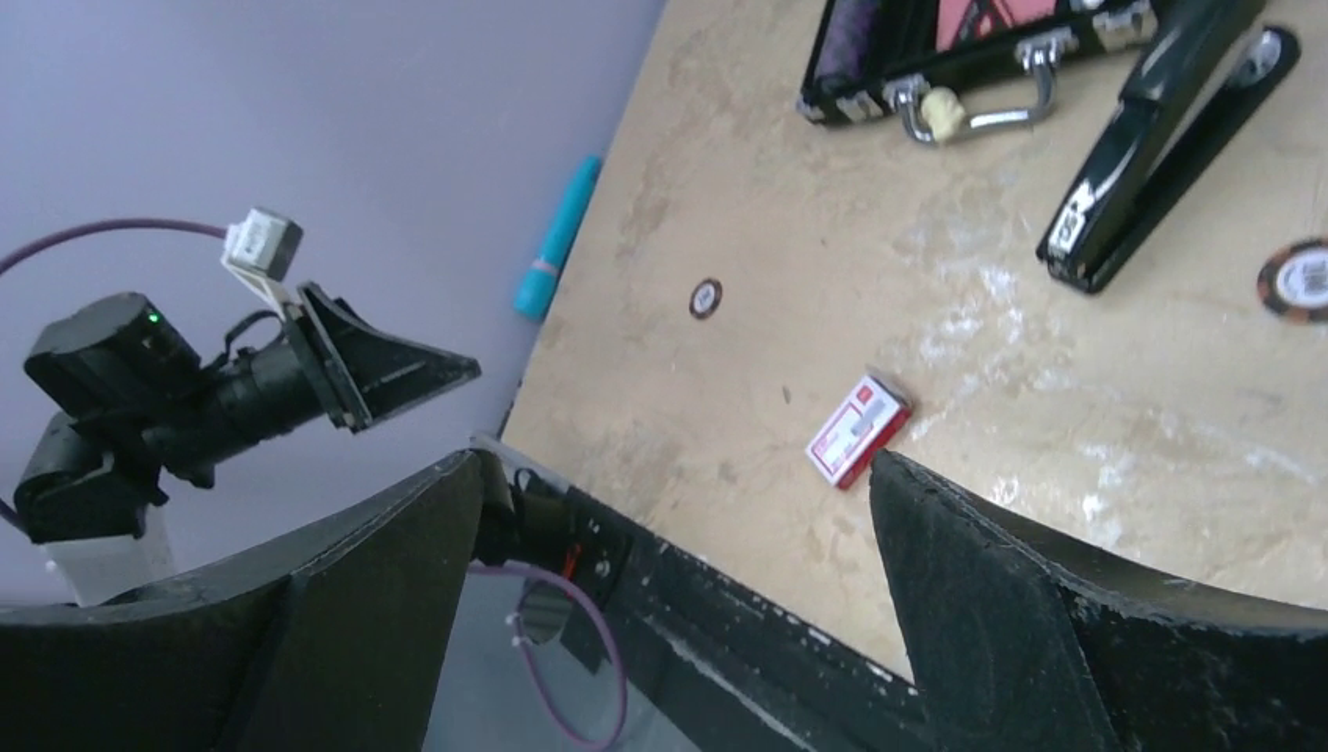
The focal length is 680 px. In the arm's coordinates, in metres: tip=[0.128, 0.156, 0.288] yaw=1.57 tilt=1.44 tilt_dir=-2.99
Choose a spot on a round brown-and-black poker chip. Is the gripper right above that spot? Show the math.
Round brown-and-black poker chip: at (1292, 274)
Spot straight below the gripper: (1130, 661)
Gap right in the image ≈ 0.119 m
Gap up in the image ≈ 0.147 m
Image right, in the arm's axes = (cos(yaw), sin(yaw)) = (cos(1.57), sin(1.57)) = (0.001, 1.000)
Image up, in the arm's axes = (-sin(yaw), cos(yaw)) = (-1.000, 0.001)
Move = gap right × image right + gap up × image up = 0.119 × (0.001, 1.000) + 0.147 × (-1.000, 0.001) = (-0.147, 0.119) m
Target = tip + move = (0.128, 0.156) + (-0.147, 0.119) = (-0.019, 0.275) m
Length of the move = √((-0.147)² + 0.119²) = 0.189 m
Lined up (within 0.02 m)? 0.189 ≥ 0.02, so no
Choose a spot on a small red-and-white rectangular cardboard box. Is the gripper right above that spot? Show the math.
Small red-and-white rectangular cardboard box: at (869, 419)
Spot straight below the gripper: (1130, 661)
Gap right in the image ≈ -0.095 m
Gap up in the image ≈ 0.157 m
Image right, in the arm's axes = (cos(yaw), sin(yaw)) = (cos(1.57), sin(1.57)) = (0.001, 1.000)
Image up, in the arm's axes = (-sin(yaw), cos(yaw)) = (-1.000, 0.001)
Move = gap right × image right + gap up × image up = -0.095 × (0.001, 1.000) + 0.157 × (-1.000, 0.001) = (-0.157, -0.095) m
Target = tip + move = (0.128, 0.156) + (-0.157, -0.095) = (-0.029, 0.061) m
Length of the move = √((-0.157)² + (-0.095)²) = 0.184 m
Lined up (within 0.02 m)? 0.184 ≥ 0.02, so no
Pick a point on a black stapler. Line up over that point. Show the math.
Black stapler: at (1219, 58)
Spot straight below the gripper: (1130, 661)
Gap right in the image ≈ 0.137 m
Gap up in the image ≈ 0.239 m
Image right, in the arm's axes = (cos(yaw), sin(yaw)) = (cos(1.57), sin(1.57)) = (0.001, 1.000)
Image up, in the arm's axes = (-sin(yaw), cos(yaw)) = (-1.000, 0.001)
Move = gap right × image right + gap up × image up = 0.137 × (0.001, 1.000) + 0.239 × (-1.000, 0.001) = (-0.239, 0.137) m
Target = tip + move = (0.128, 0.156) + (-0.239, 0.137) = (-0.111, 0.293) m
Length of the move = √((-0.239)² + 0.137²) = 0.275 m
Lined up to begin with (within 0.02 m)? 0.275 ≥ 0.02, so no
